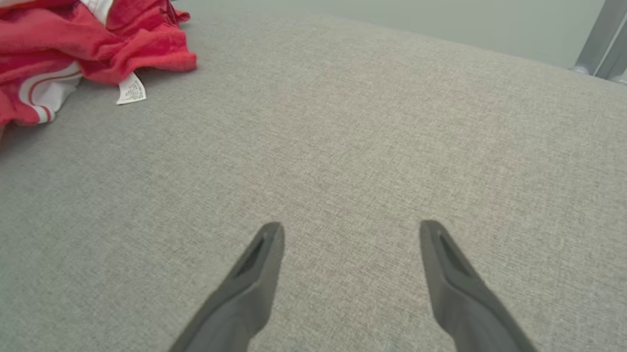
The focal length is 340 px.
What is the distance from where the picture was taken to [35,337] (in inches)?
7.52

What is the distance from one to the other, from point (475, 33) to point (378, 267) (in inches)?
23.14

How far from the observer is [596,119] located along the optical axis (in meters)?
0.25

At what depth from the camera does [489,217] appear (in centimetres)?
19.3

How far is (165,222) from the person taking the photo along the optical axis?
22.2 centimetres

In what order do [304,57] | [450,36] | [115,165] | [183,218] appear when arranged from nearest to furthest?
[183,218]
[115,165]
[304,57]
[450,36]

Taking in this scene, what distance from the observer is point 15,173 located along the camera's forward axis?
278 millimetres

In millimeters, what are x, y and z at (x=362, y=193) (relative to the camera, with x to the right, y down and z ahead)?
(31, 12, 216)

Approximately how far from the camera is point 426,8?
2.080 feet

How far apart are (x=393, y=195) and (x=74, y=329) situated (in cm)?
19.9

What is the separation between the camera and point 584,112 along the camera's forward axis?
0.26 m

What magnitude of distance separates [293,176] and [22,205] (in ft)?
0.66

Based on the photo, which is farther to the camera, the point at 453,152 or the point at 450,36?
the point at 450,36

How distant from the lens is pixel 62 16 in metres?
0.32

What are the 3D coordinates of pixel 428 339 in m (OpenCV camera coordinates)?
(0.055, 0.079, 0.153)

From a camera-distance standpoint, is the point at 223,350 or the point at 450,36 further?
the point at 450,36

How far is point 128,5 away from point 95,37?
6.1cm

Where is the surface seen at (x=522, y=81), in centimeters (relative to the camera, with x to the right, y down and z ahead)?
(18.8, -8.6, 29.8)

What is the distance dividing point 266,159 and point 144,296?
0.12 meters

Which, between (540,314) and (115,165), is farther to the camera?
(115,165)

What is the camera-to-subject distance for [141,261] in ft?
0.68

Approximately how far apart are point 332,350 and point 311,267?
0.149 ft

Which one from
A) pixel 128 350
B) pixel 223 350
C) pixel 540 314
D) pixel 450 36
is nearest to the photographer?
pixel 223 350
